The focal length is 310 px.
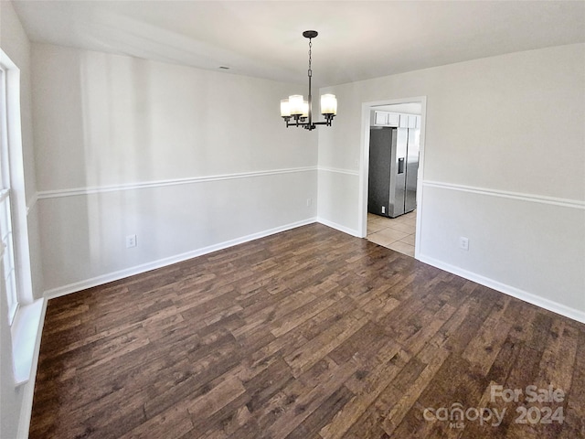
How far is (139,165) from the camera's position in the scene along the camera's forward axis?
347 centimetres

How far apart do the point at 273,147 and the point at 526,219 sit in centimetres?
330

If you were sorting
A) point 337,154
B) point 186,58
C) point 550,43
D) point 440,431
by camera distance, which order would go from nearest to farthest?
1. point 440,431
2. point 550,43
3. point 186,58
4. point 337,154

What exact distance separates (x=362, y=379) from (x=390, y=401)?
0.22m

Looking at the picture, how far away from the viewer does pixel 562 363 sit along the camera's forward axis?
2.20m

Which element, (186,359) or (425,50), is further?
(425,50)

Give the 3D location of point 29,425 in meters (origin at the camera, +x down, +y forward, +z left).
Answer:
(1.14, 1.69, 1.46)

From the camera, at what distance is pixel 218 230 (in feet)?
14.1

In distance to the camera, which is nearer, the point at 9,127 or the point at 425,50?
the point at 9,127

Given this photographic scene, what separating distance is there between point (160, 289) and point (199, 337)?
1034mm

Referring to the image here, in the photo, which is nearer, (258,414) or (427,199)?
(258,414)

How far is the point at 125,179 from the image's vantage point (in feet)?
11.2

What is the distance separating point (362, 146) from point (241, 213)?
205cm

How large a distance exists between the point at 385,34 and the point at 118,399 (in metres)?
3.22

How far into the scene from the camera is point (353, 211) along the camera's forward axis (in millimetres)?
4898

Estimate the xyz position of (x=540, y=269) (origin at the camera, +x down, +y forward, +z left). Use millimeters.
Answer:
(481, 2947, -2396)

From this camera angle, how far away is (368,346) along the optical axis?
7.79 ft

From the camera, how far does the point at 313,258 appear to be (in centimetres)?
404

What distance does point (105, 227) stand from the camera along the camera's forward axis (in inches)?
131

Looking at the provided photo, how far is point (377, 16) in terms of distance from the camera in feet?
6.92

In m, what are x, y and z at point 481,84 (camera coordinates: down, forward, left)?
(-1.39, 3.14, -1.94)

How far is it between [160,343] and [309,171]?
3.65 meters

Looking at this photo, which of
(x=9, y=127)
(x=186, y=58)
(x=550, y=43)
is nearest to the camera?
(x=9, y=127)
